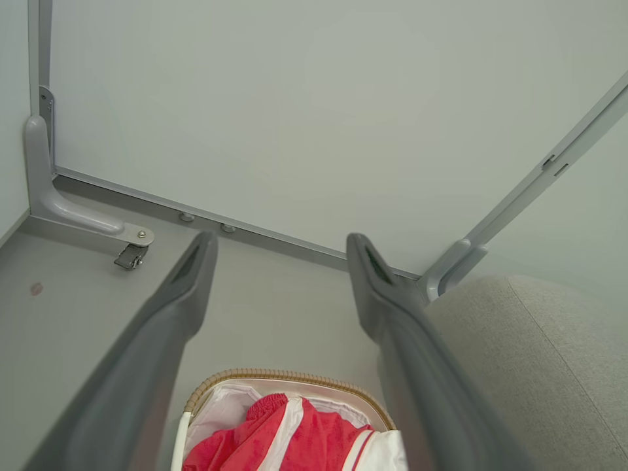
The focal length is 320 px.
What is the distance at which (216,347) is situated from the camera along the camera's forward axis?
0.571m

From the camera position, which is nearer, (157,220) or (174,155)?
(174,155)

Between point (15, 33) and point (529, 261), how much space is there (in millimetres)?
1195

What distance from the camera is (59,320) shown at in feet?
1.517

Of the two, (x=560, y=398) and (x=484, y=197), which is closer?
(x=560, y=398)

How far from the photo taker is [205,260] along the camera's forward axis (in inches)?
3.43

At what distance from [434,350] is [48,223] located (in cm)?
74.0

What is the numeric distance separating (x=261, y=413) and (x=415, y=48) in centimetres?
60.7

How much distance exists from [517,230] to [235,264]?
0.719m

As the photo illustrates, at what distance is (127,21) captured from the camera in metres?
0.439

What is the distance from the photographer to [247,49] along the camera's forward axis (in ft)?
1.633

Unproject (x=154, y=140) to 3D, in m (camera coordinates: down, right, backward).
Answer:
(-0.184, -0.306, -0.571)

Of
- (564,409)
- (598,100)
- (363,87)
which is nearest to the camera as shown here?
(564,409)

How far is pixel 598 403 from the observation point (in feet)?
1.368

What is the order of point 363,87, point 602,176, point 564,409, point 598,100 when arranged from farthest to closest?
point 602,176, point 598,100, point 363,87, point 564,409

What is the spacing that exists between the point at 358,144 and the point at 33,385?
2.195 ft

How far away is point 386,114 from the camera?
0.614 meters

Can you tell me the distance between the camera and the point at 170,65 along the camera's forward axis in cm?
49.2

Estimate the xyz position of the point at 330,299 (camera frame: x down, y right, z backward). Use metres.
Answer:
(0.158, 0.038, -0.805)

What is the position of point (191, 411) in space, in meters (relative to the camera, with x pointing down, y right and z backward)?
(0.197, -0.136, -0.344)

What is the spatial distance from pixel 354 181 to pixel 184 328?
657 millimetres

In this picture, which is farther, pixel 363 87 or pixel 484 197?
pixel 484 197

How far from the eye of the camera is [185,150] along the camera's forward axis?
59.6 centimetres
